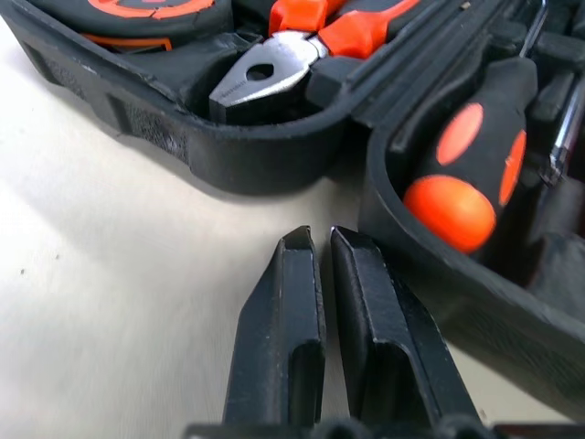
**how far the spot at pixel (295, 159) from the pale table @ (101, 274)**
Approximately 0.060 meters.

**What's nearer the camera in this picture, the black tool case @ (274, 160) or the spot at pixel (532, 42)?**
The black tool case @ (274, 160).

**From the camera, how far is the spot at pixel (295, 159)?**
Approximately 0.098 meters.

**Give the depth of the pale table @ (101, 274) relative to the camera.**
Approximately 0.096 meters.

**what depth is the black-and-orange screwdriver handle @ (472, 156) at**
Approximately 0.091 meters.

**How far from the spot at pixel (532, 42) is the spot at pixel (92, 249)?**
Approximately 0.163 meters.

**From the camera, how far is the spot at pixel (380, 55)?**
Approximately 0.107 meters.

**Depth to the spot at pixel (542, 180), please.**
Approximately 0.105 meters.

